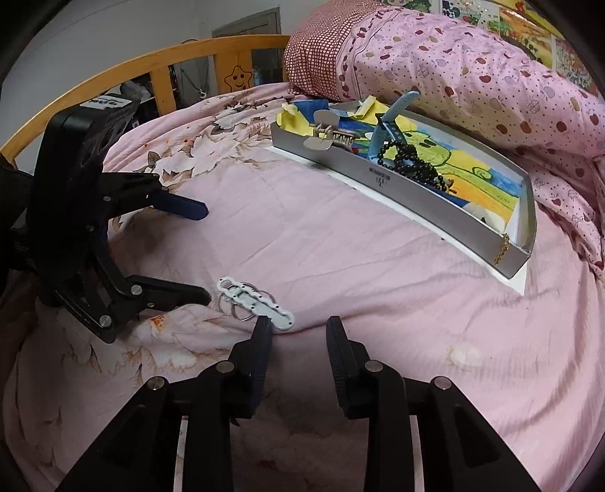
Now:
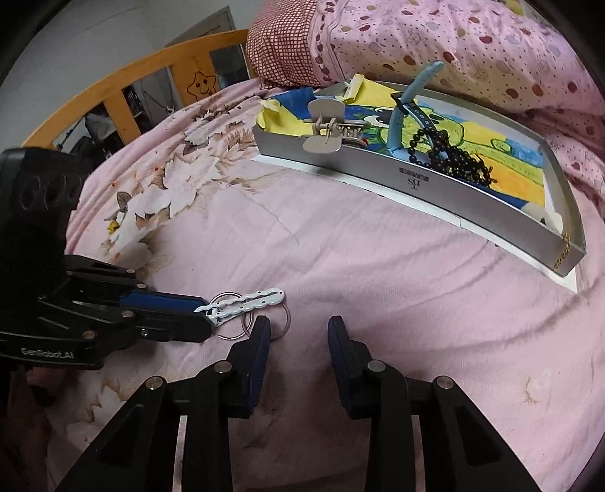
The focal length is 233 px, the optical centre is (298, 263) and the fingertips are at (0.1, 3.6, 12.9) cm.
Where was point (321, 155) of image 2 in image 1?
[315, 151]
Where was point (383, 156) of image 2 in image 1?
[359, 157]
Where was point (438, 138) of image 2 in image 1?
[405, 149]
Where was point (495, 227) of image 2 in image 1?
[443, 224]
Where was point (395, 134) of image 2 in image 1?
[376, 145]
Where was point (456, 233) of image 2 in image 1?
[405, 222]
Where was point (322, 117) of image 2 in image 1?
[322, 124]
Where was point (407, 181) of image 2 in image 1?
[375, 179]
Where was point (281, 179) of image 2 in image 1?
[283, 165]
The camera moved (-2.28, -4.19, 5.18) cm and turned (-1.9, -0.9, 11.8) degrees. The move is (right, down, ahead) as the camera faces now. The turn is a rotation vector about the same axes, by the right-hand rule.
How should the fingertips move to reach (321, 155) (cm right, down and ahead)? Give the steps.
In image 1: (315, 151)
Lens distortion: too large to triangulate
Depth ≈ 19.5 cm
Right of the camera ≈ 2.1 cm
Down from the camera ≈ -9.8 cm
From the fingertips = (right, down, depth) − fingertips = (2.1, -9.8, 19.5) − (0.1, 3.6, 12.9) = (2.0, -13.4, 6.6) cm
If I closed now, would that point be between the fingertips? no
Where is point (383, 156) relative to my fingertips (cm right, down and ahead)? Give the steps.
In image 1: (359, 157)
Lens distortion: too large to triangulate
Depth ≈ 15.2 cm
Right of the camera ≈ 6.4 cm
Down from the camera ≈ -8.0 cm
From the fingertips = (right, down, depth) − fingertips = (6.4, -8.0, 15.2) − (0.1, 3.6, 12.9) = (6.3, -11.6, 2.3) cm
If I closed now, would that point be between the fingertips? no
